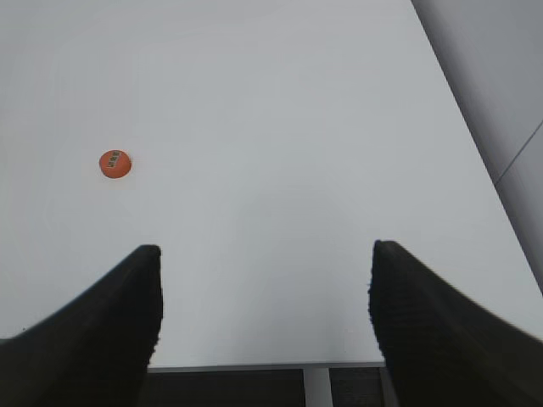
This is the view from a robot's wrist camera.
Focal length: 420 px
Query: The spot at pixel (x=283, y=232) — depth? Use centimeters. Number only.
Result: 39.4
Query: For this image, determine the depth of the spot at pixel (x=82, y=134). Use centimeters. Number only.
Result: 45.7
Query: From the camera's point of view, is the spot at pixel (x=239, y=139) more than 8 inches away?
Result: Yep
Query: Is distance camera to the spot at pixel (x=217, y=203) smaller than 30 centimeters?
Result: Nope
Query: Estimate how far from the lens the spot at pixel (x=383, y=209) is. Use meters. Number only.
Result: 0.412
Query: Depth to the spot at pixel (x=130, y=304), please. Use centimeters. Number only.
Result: 9.4
